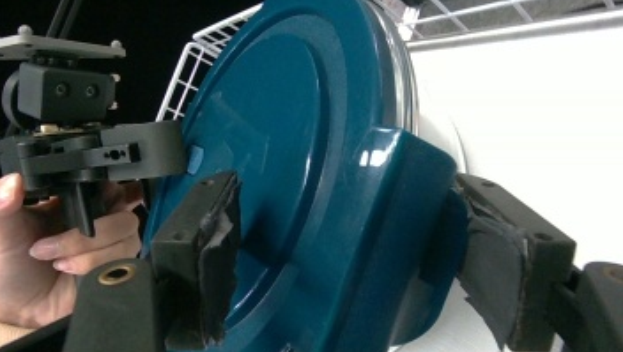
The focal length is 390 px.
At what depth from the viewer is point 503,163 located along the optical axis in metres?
0.33

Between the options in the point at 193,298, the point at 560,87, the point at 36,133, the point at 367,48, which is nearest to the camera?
the point at 193,298

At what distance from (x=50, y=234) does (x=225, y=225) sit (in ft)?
0.63

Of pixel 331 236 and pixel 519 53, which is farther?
pixel 519 53

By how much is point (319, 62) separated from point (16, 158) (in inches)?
6.52

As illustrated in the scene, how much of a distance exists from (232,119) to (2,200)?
124 mm

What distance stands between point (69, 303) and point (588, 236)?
1.138 ft

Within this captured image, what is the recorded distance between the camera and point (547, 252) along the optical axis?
6.7 centimetres

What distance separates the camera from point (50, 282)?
232mm

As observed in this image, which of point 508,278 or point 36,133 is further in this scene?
point 36,133

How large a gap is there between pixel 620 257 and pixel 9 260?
14.56 inches

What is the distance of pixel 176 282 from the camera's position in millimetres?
70

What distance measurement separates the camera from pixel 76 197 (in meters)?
0.19

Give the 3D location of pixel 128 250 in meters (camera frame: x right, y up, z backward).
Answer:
(-0.112, -0.046, -0.235)

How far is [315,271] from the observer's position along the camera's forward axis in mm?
84

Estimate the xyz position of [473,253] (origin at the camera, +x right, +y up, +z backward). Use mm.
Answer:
(35, -17, -82)

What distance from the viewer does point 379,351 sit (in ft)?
0.26

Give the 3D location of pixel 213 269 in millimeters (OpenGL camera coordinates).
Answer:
(-19, -18, -74)

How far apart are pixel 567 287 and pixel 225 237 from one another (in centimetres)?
6.5

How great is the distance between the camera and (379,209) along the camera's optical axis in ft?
0.25

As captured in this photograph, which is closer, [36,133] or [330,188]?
[330,188]

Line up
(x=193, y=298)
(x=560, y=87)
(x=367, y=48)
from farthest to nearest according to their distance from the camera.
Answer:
(x=560, y=87) → (x=367, y=48) → (x=193, y=298)

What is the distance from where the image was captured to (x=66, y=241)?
0.694 feet
